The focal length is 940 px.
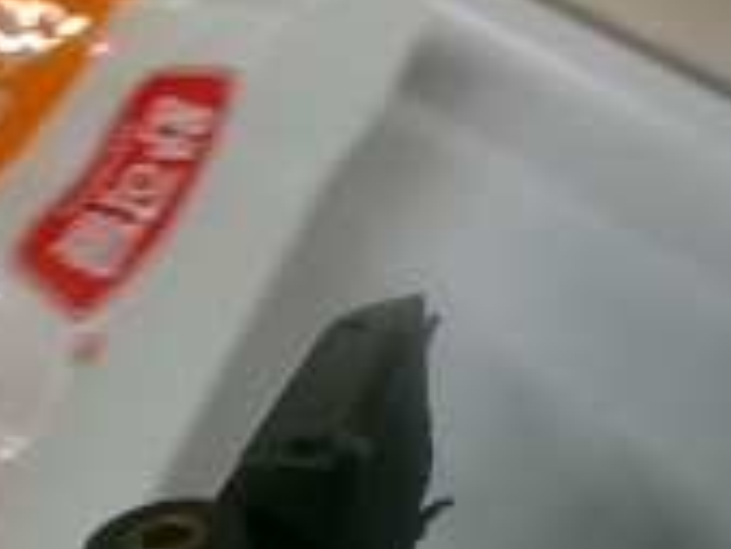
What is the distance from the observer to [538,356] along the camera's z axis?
146 mm

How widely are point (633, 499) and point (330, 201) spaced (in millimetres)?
78

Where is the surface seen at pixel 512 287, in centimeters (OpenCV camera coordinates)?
(2.5, 0.2, 15.4)

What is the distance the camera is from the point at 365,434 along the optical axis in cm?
7.7

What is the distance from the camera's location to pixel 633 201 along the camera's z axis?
157 mm

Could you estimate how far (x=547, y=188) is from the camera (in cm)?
16.3

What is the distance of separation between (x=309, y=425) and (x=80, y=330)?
0.09m

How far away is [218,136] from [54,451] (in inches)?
2.29

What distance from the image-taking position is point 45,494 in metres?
0.14

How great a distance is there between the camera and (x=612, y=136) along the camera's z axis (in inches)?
6.50

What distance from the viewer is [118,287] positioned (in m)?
0.16

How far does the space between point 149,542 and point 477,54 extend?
0.13 meters

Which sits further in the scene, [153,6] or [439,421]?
[153,6]

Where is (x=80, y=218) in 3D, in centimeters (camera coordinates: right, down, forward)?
(-4.5, -0.9, 16.4)

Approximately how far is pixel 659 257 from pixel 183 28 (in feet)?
0.32

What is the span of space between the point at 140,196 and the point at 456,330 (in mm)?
56

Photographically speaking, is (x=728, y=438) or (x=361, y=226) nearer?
(x=728, y=438)

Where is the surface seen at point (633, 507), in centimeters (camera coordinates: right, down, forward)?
(3.8, 3.3, 12.8)

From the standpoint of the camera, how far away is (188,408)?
14.4 centimetres

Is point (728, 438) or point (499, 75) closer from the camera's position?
point (728, 438)

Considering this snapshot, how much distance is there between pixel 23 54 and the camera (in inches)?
7.44
